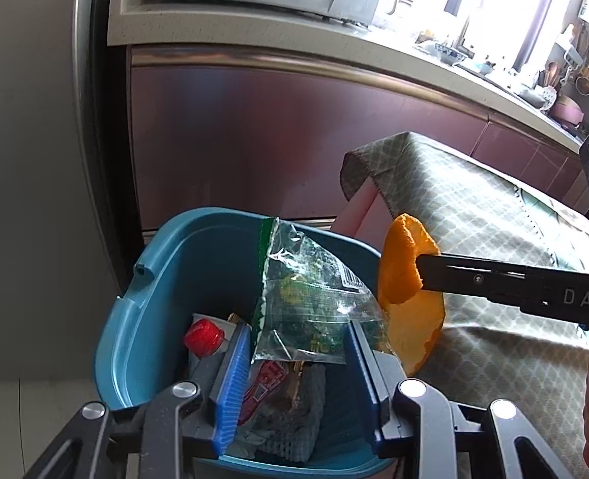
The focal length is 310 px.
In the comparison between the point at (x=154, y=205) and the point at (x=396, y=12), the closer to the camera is the point at (x=154, y=205).
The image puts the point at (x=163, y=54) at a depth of 0.33 meters.
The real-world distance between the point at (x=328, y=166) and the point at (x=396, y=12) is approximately 0.79 meters.
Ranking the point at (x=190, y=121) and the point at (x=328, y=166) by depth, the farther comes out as the point at (x=328, y=166).
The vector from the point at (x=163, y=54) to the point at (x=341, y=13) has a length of 0.39 meters.
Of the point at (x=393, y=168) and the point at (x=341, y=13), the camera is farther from the point at (x=341, y=13).
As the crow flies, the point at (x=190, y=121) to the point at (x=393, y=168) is 0.29 meters.
